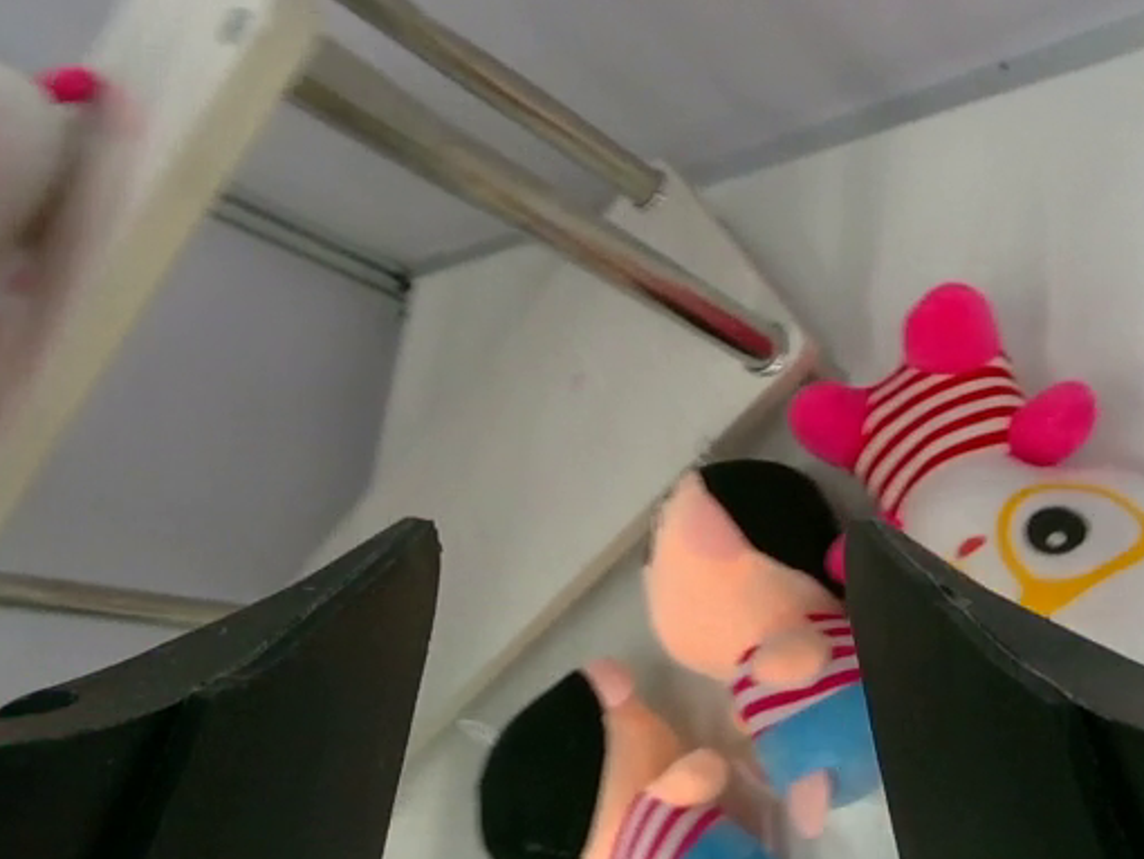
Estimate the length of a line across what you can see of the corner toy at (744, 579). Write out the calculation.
Physical size ≈ 14.5 cm
Opposite edges: (724, 464), (781, 793)
Size in pixels = √((781 - 724)² + (793 - 464)²) = 334 px
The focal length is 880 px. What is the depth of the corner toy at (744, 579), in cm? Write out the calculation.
Depth = focal length × physical size / size in pixels = 880 × 14.5 / 334 = 38.2 cm
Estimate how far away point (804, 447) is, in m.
0.467
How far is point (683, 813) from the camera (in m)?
0.411
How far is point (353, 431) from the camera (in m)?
0.850
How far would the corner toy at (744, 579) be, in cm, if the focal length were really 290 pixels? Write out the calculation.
Depth = focal length × physical size / size in pixels = 290 × 14.5 / 334 = 12.6 cm
